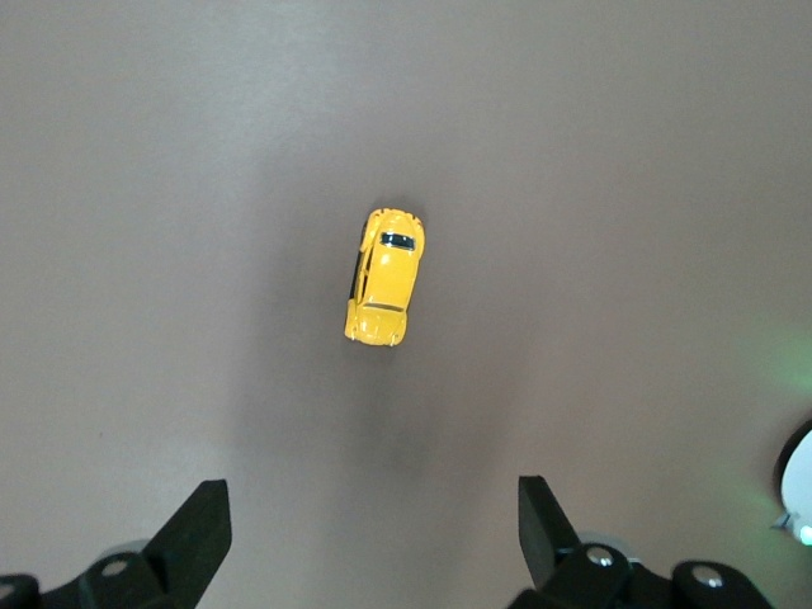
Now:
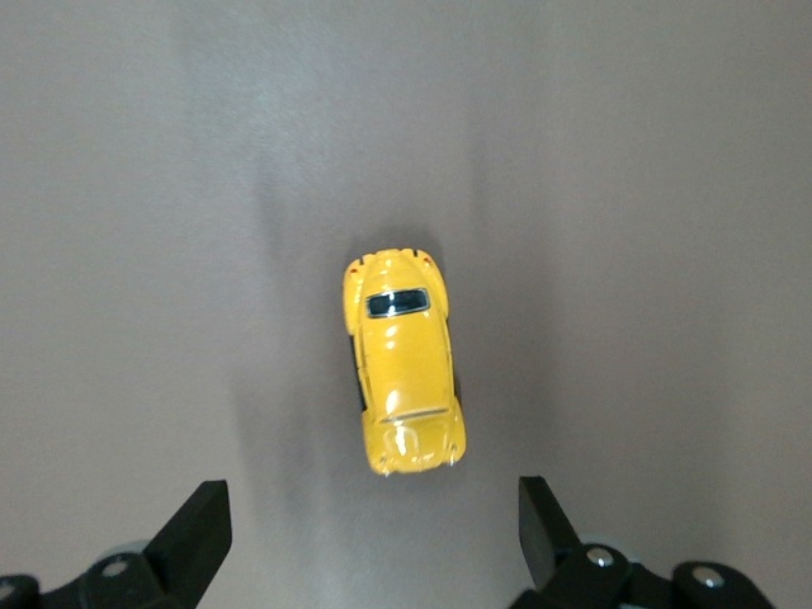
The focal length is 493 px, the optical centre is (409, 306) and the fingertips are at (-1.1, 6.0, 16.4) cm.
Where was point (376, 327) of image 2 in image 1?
[380, 250]
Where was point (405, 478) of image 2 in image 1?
[362, 345]
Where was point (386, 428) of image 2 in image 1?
[364, 310]
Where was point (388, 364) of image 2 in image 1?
[380, 274]
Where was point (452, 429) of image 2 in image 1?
[398, 326]
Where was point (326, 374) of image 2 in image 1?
[336, 270]
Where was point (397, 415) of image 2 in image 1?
[374, 304]
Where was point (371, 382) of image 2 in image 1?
[367, 280]
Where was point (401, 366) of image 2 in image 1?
[386, 277]
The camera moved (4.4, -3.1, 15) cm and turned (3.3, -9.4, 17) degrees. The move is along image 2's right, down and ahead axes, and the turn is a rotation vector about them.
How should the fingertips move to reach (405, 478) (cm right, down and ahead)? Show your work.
In image 1: (362, 345)
Lens distortion: small
With the camera's turn undone = (362, 345) rotated by (-3.3, 9.4, -17) degrees = (460, 374)
Parallax in y = 374 - 478 = -104 px
Pixels from centre = 374 - 306 = 68 px
Depth = (focal length · move down - pixels from centre · move ahead) / parallax = (493 · (-3.1) - 68 · 15) / (-104) = (-1528.3 - 1020) / (-104) = -2548.3 / (-104) = 24.5 cm
Right of the camera = (x - centre x) · depth / focal length = (405 - 409) · 24.5 / 493 = -0.2 cm
Down from the camera = (y - centre y) · depth / focal length = (478 - 306) · 24.5 / 493 = 8.5 cm
From the fingertips = (right, down, depth) - fingertips = (-0.2, 8.5, 24.5) - (-1.1, 6.0, 16.4) = (0.9, 2.5, 8.1) cm
Would closing now pinch that exact spot? no
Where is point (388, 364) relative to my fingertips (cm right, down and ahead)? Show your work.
In image 1: (380, 274)
Lens distortion: small
With the camera's turn undone = (380, 274) rotated by (-3.3, 9.4, -17) degrees = (456, 300)
Parallax in x = 456 - 388 = 68 px
Pixels from centre = 456 - 409 = 47 px
Depth = (focal length · move right - pixels from centre · move ahead) / parallax = (493 · 4.4 - 47 · 15) / 68 = (2169.2 - 705) / 68 = 1464.2 / 68 = 21.5 cm
Right of the camera = (x - centre x) · depth / focal length = (388 - 409) · 21.5 / 493 = -0.9 cm
Down from the camera = (y - centre y) · depth / focal length = (364 - 306) · 21.5 / 493 = 2.5 cm
From the fingertips = (right, down, depth) - fingertips = (-0.9, 2.5, 21.5) - (-1.1, 6.0, 16.4) = (0.2, -3.5, 5.1) cm
Would closing now pinch that exact spot? no
